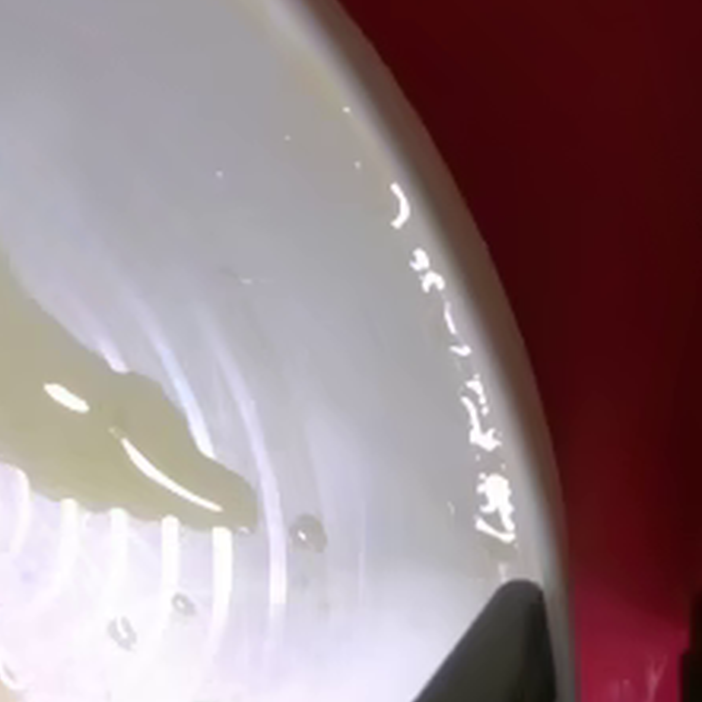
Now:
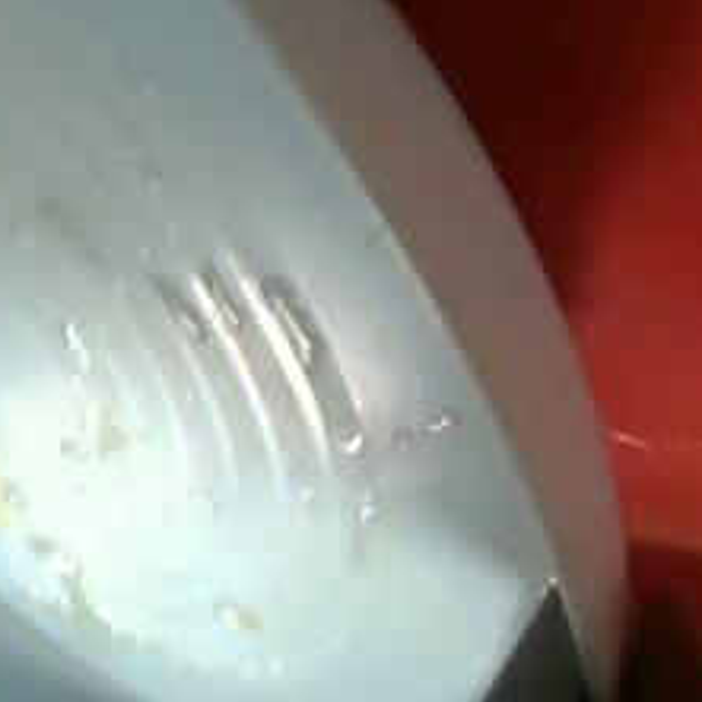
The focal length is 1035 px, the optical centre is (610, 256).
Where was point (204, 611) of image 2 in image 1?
out of view
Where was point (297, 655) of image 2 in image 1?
out of view
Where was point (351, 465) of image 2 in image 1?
out of view
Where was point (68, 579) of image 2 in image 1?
out of view
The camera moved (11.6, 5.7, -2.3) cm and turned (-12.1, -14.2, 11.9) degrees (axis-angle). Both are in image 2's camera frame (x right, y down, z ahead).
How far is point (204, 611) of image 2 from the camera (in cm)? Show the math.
Same point in image 1: out of view, so can't triangulate
Depth ≈ 13.9 cm
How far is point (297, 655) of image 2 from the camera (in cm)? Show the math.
Same point in image 1: out of view, so can't triangulate
Depth ≈ 13.4 cm
